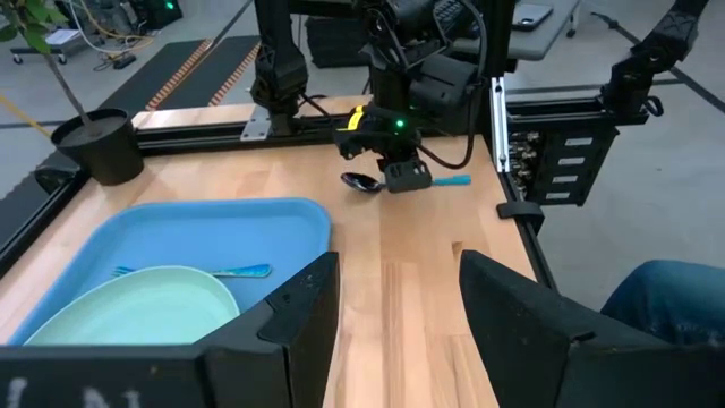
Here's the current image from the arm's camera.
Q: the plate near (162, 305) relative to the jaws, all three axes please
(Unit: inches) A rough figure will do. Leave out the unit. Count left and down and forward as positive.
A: [+10, +8, +11]
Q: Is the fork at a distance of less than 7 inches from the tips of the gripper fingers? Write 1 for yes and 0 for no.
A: 0
